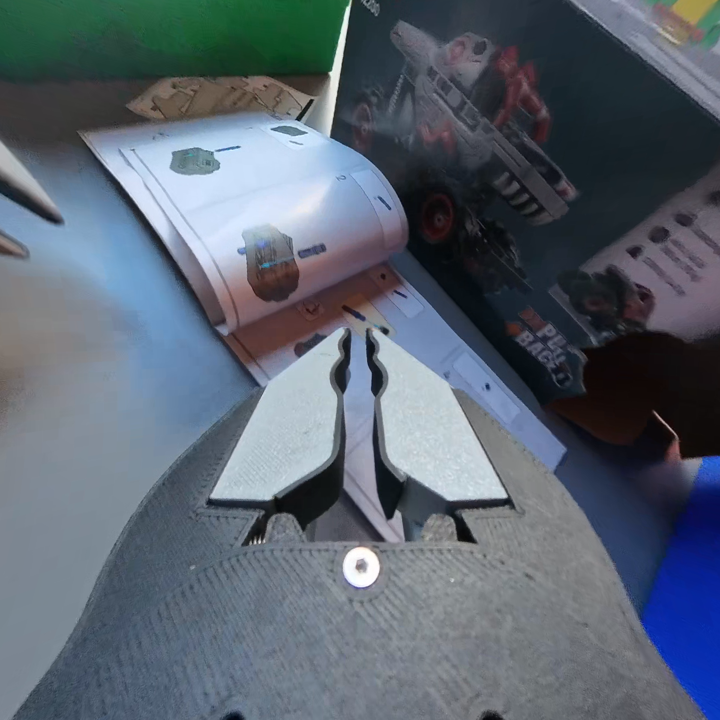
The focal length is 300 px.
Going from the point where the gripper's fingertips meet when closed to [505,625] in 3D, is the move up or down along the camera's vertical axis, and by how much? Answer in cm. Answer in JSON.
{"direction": "down", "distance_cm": 5.2}

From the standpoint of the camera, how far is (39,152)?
0.190m

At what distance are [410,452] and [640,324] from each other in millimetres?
148

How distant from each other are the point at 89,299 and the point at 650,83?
10.45 inches

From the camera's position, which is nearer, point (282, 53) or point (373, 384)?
point (373, 384)

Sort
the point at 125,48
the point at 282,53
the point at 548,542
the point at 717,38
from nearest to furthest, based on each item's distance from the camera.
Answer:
the point at 548,542 → the point at 717,38 → the point at 125,48 → the point at 282,53

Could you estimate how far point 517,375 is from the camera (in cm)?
21.8

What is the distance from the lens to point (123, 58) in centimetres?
22.3

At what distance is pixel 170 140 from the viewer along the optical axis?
0.198 metres

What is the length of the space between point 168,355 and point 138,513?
0.398 feet

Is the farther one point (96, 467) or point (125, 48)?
point (125, 48)

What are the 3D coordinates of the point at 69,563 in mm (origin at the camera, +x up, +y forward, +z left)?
(-82, 121, 117)

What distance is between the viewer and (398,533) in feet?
0.511

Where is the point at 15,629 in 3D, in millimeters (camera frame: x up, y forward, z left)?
(-99, 111, 126)

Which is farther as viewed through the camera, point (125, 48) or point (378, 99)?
point (125, 48)

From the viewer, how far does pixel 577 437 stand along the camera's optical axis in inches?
8.26

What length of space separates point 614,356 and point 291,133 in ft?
0.807

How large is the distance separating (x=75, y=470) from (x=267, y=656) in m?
0.146

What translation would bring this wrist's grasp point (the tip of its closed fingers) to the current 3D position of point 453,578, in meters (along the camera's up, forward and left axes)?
(-0.049, -0.104, -0.015)

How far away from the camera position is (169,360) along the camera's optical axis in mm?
161

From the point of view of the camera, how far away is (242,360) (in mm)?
170

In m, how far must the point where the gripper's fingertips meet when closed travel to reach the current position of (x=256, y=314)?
0.054

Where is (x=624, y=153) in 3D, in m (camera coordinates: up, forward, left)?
(0.084, 0.123, -0.107)

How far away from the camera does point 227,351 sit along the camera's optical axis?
0.562 feet

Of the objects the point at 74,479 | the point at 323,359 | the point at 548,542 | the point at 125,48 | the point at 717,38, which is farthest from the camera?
the point at 125,48

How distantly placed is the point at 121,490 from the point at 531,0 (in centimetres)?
26.9

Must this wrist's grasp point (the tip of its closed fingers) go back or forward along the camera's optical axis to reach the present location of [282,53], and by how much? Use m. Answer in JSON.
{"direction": "forward", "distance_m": 0.120}
